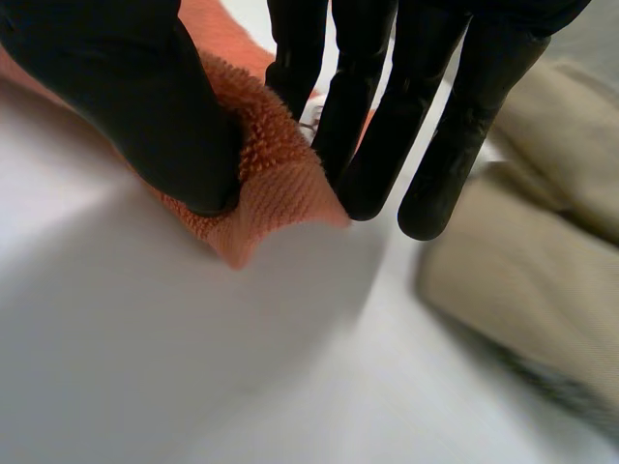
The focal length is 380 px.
How far back from the lens is pixel (586,19), in meters? Answer in JSON.

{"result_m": 0.474}

